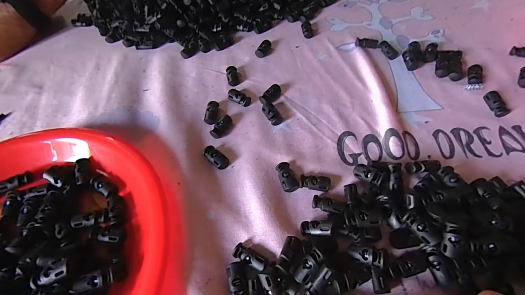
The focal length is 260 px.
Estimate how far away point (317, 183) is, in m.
0.236
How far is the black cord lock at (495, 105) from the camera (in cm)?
27.2
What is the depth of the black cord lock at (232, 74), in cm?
32.8
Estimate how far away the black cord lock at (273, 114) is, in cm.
29.0
